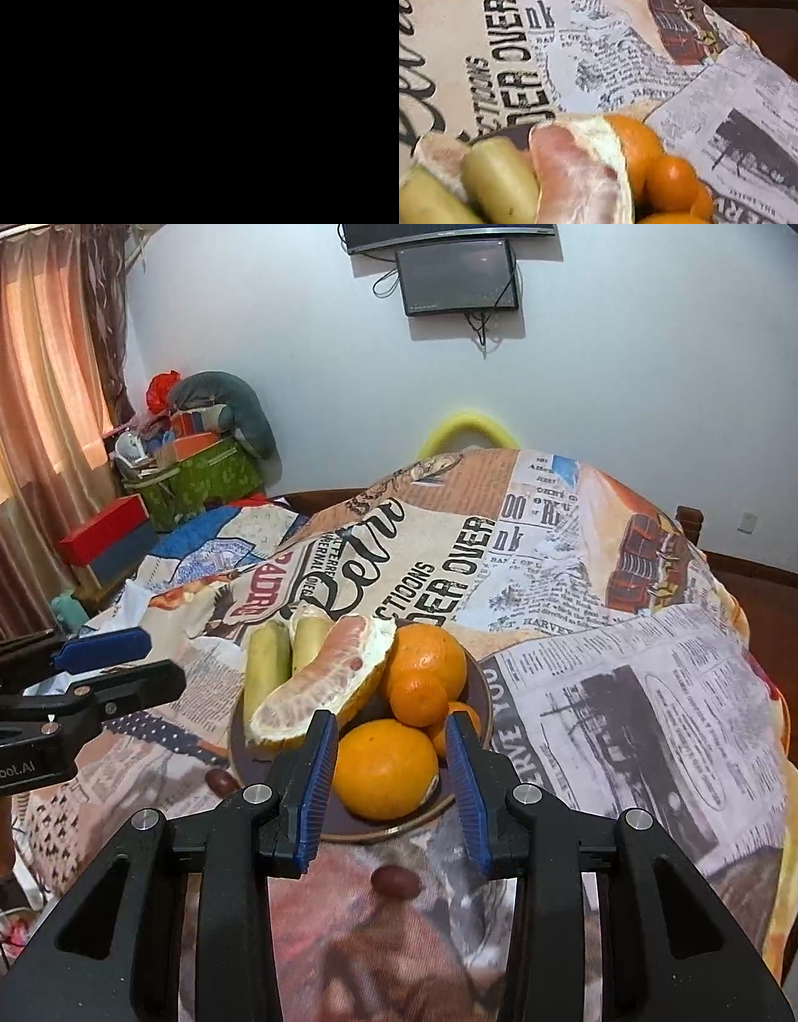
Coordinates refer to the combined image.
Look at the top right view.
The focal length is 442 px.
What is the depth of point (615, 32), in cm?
49.1
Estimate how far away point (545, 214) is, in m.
0.22
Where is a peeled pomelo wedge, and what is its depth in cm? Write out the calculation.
Pixel: (580, 217)
Opposite edges: (536, 215), (634, 222)
Apparent size = sqrt((634 - 536)^2 + (222 - 215)^2) = 98 px
Real size ≈ 5.0 cm
Distance = focal length * real size / apparent size = 442 * 5.0 / 98 = 22.6 cm
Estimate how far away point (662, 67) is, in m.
0.45
